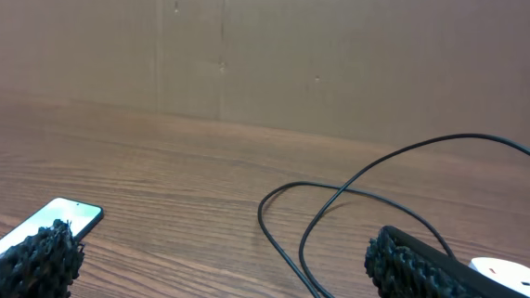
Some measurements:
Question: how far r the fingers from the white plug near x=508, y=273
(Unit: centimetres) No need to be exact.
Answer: 35 centimetres.

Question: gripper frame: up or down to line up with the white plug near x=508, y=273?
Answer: Down.

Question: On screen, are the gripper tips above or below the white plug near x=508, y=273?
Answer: Above.

